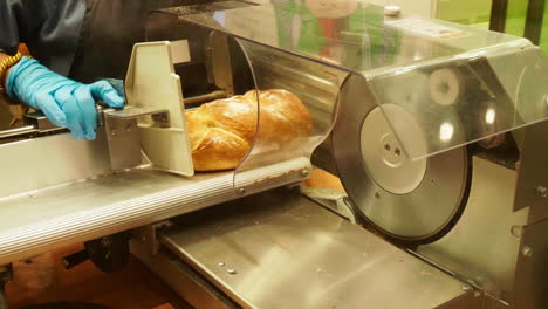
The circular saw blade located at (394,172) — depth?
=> 5.0 ft
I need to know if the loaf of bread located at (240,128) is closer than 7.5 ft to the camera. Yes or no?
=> Yes
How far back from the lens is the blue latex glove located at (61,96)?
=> 4.9 ft
